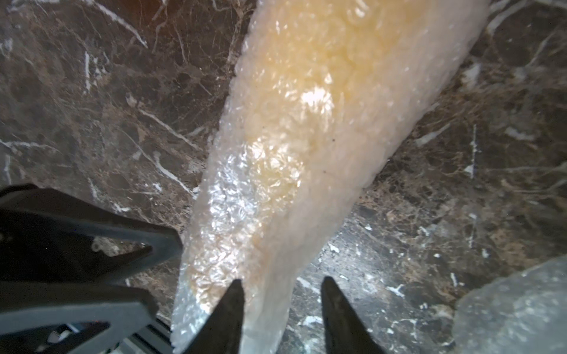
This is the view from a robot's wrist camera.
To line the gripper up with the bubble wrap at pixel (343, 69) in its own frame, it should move 2.4cm to the right and 8.8cm up.
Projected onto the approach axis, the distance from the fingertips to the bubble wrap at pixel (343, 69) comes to 2.6cm.
